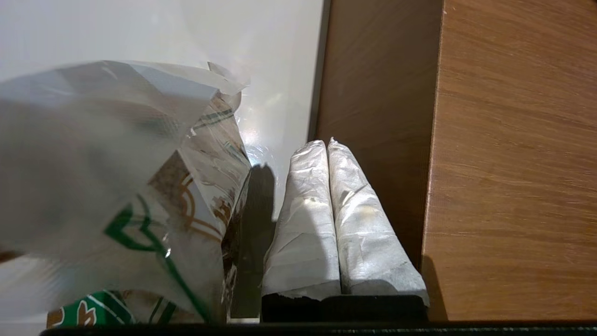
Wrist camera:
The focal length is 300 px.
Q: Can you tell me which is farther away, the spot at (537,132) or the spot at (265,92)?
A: The spot at (265,92).
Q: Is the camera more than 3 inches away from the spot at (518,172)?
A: Yep.
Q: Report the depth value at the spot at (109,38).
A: 8.3 inches.
